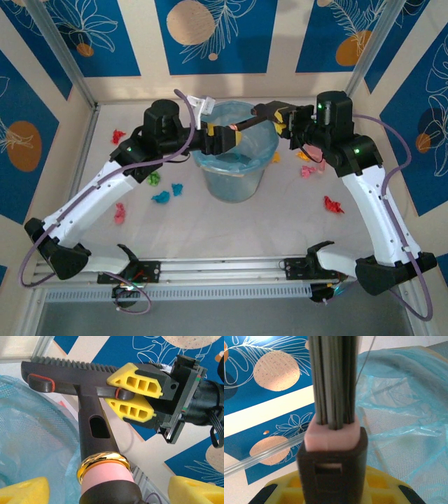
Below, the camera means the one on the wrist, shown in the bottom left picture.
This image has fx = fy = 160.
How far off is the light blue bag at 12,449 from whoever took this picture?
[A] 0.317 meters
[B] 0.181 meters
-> A
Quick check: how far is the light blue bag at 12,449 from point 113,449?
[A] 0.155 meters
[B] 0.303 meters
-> B
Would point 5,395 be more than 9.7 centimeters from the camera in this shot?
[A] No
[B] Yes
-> B
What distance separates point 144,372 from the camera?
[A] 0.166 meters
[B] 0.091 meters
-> A
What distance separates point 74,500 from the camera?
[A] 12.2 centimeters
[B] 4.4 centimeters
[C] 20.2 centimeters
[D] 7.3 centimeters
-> C
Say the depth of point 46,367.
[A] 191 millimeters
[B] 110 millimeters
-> A
